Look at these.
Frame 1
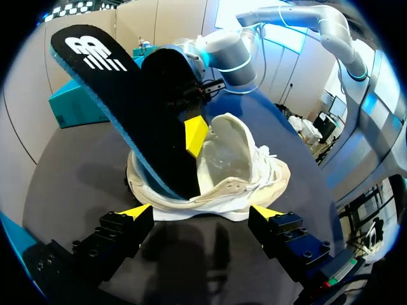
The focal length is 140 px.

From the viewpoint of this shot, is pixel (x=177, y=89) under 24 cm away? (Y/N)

Y

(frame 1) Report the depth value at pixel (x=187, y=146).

I'd estimate 13.0 cm.

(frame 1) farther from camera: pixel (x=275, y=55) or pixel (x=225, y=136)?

Pixel (x=275, y=55), I'd say.

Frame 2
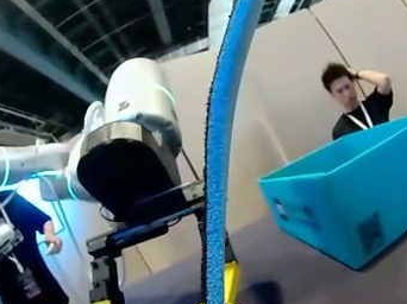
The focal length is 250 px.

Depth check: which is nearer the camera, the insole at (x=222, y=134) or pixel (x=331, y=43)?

The insole at (x=222, y=134) is closest.

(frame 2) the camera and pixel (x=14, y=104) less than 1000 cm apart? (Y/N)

Y

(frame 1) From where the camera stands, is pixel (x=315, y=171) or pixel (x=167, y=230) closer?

That would be pixel (x=167, y=230).

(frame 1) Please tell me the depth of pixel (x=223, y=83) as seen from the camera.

Somewhere near 16.7 cm.

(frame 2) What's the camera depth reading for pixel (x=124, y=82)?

Approximately 31.6 cm.

